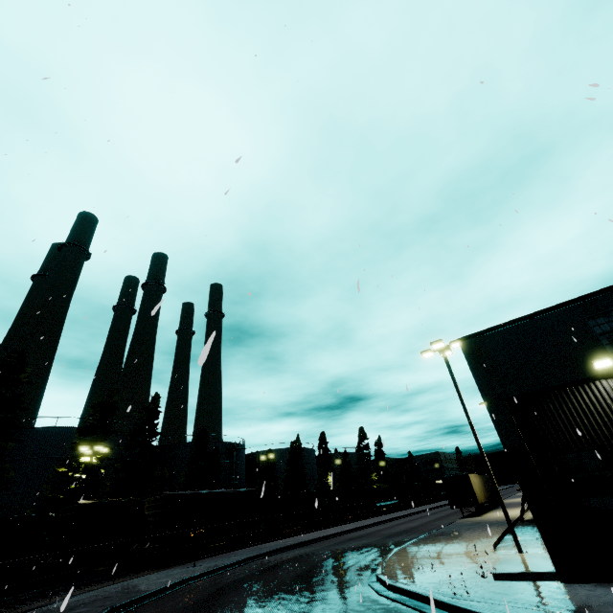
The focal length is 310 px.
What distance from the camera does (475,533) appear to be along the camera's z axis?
63.4 feet

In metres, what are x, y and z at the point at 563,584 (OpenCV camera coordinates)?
(7.29, 7.89, 8.69)

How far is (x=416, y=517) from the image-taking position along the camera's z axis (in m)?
41.2

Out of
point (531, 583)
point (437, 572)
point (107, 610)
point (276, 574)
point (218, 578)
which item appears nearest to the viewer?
point (531, 583)

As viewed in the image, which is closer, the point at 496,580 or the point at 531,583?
the point at 531,583

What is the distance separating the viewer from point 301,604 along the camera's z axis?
11117 mm

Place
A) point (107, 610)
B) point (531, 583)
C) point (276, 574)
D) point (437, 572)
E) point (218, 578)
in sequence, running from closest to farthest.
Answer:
point (531, 583), point (437, 572), point (107, 610), point (276, 574), point (218, 578)

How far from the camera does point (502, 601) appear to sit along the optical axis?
8.00m

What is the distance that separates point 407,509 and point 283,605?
60224 mm

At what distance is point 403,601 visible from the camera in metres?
9.81

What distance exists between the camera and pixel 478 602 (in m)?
8.20

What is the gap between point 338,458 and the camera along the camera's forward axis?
261 ft

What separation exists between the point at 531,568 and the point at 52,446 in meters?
42.6

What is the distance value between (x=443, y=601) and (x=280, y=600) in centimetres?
683

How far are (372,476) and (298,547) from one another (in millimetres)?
59805

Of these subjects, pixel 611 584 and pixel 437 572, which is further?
pixel 437 572

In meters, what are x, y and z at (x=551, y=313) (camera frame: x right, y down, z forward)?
(9.29, 0.27, 11.63)

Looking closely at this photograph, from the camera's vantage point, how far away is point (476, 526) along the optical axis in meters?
22.4

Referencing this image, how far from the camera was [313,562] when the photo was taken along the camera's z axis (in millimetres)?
18812

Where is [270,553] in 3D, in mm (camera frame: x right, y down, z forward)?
(-2831, 19438, 24156)

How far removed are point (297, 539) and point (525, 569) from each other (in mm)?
26133

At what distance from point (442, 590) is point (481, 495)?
90.4 feet

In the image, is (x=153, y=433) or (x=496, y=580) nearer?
(x=496, y=580)
